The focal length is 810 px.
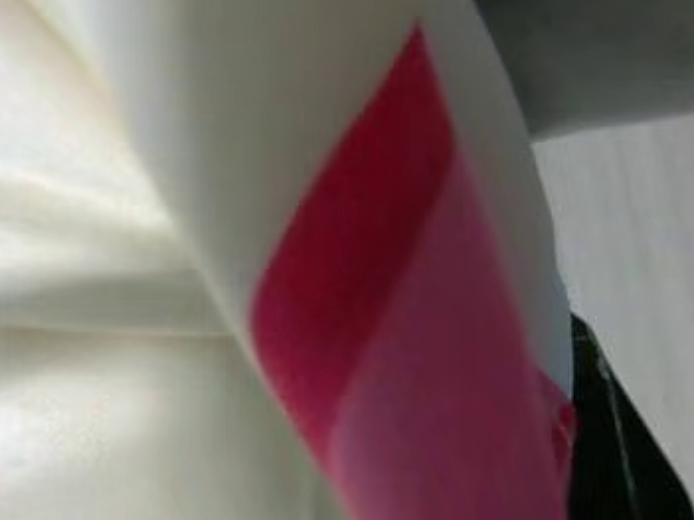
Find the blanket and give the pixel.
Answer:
(287,161)

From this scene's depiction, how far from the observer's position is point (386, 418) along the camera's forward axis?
55mm

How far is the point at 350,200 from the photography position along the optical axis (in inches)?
2.29

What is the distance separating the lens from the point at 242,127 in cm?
7.2

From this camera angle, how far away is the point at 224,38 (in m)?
0.071

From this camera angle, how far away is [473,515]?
6.1cm

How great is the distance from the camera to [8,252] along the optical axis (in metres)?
0.095

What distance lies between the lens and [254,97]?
7.1cm
